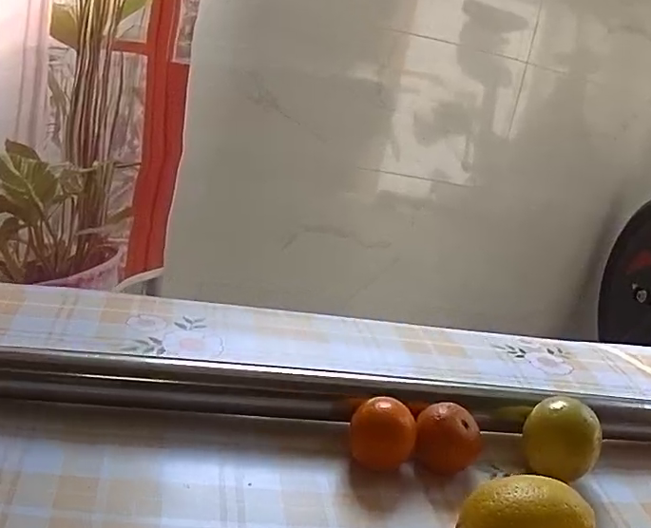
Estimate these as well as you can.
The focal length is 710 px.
- What's the camera depth reading for point [639, 305]? Round it.
- It's roughly 1.4 metres from the lens.
- i need the depth for point [273, 496]
Round it.
- The depth is 0.3 metres.
- Point [142, 289] to point [312, 259], how far? Round it.
- The distance is about 0.4 metres.
- Give me the depth of point [312, 259]. Round it.
- Close to 1.6 metres.
- Guess how far point [142, 289] is from the lens. Round it.
- 1.3 metres or so.
- Looking at this photo, what's the depth of point [157, 86]? Round it.
- The depth is 1.1 metres.
